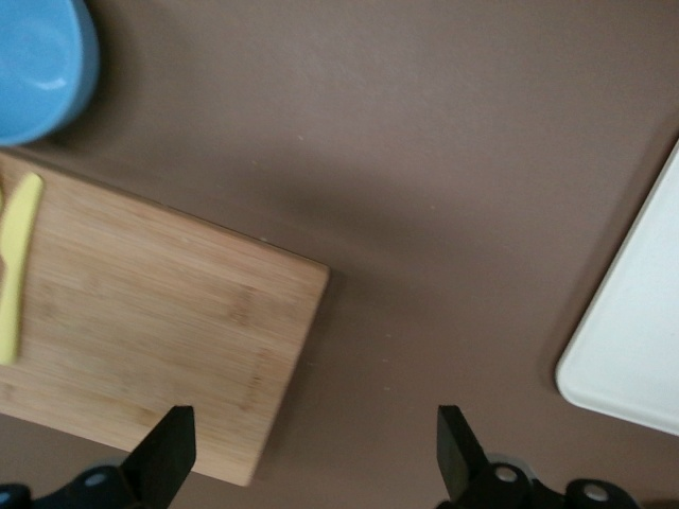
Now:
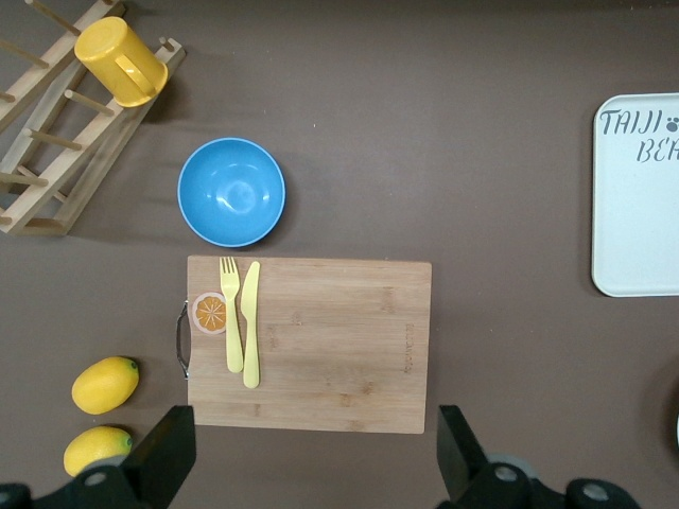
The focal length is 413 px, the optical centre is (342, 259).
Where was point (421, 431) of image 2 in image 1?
[245, 483]
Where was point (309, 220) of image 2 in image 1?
[150, 133]
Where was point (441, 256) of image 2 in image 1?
[351, 264]
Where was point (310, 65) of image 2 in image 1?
out of view
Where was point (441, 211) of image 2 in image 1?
[375, 195]
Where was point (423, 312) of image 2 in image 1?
[293, 339]
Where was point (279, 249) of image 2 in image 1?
[85, 165]
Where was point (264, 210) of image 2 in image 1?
[66, 88]
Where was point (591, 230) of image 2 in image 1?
[589, 303]
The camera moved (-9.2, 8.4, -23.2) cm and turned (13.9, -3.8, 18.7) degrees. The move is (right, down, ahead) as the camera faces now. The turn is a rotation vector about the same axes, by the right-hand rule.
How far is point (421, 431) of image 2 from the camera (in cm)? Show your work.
Match in image 1: (245, 483)
Lens distortion: small
Without the rotation = (245, 483) rotated by (-13.9, 3.8, -18.7) degrees = (366, 652)
Parallax in y = 652 − 431 = 221 px
Pixels from centre = 652 − 259 = 393 px
Depth = (focal length × move down − pixels from centre × move ahead) ÷ parallax = (413 × 8.4 − 393 × (-23.2)) ÷ 221 = (3469.2 − (-9117.6)) ÷ 221 = 12586.8 ÷ 221 = 57.0 cm
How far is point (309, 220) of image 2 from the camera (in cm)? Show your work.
Match in image 1: (150, 133)
Lens distortion: small
Without the rotation = (150, 133) rotated by (-13.9, 3.8, -18.7) degrees = (174, 297)
Parallax in x = 174 − 309 = -135 px
Pixels from centre = 174 − 342 = -168 px
Depth = (focal length × move right − pixels from centre × move ahead) ÷ parallax = (413 × (-9.2) − (-168) × (-23.2)) ÷ (-135) = (-3799.6 − 3897.6) ÷ (-135) = -7697.2 ÷ (-135) = 57.0 cm
